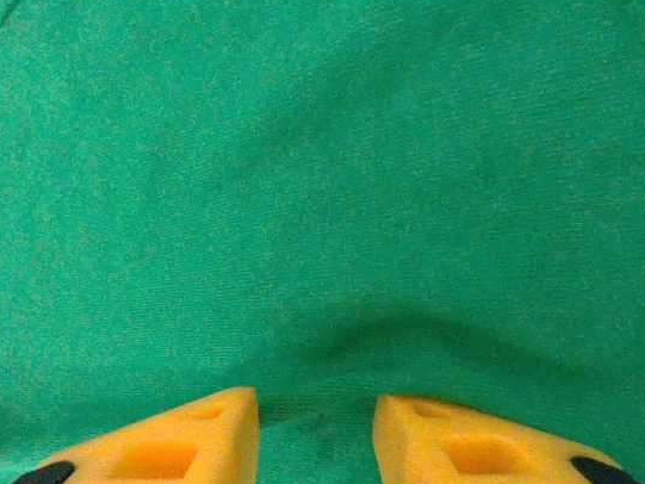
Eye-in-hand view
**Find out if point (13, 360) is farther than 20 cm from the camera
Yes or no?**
no

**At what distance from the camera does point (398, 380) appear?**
approximately 8.6 cm

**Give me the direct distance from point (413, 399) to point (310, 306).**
approximately 2.5 cm

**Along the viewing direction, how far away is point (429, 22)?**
approximately 7.3 cm

